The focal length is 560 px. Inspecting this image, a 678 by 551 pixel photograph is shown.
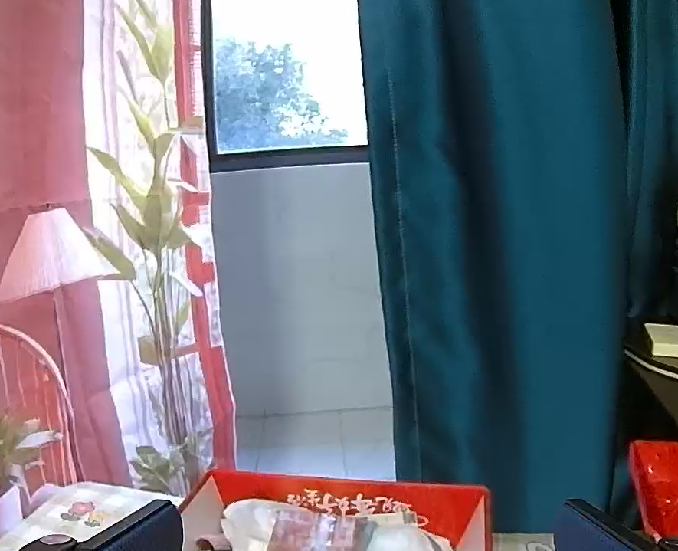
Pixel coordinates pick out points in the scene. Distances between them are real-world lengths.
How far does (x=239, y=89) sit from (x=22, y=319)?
5.677 ft

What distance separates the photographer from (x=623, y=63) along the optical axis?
566 mm

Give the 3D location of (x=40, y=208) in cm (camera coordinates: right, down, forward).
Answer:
(-44.9, -11.7, 78.3)

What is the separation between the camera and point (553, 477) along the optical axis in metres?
0.631

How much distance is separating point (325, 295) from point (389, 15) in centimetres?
170.1

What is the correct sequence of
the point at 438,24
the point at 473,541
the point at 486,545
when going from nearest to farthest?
the point at 486,545 < the point at 473,541 < the point at 438,24

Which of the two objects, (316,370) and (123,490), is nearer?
(123,490)

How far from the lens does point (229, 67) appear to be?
2.254 metres

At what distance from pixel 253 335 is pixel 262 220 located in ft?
1.520

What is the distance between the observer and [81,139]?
867 millimetres

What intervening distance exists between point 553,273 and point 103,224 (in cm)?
72.3

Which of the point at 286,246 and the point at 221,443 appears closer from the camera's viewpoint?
the point at 221,443

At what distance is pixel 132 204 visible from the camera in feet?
3.297

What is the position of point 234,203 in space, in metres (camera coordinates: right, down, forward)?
(-0.412, -0.289, 2.232)

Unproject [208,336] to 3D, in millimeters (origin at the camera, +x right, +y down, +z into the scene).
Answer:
(-289, 129, 1248)

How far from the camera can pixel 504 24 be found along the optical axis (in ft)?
1.729

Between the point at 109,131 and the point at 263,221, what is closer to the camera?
the point at 109,131

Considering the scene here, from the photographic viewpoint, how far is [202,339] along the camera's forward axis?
1230 mm

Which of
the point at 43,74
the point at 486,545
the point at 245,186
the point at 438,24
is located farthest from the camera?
the point at 245,186

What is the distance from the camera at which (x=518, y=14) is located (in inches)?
20.43

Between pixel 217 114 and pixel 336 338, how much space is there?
3.439 ft

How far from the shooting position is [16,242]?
73.7 cm

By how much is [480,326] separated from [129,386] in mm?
664
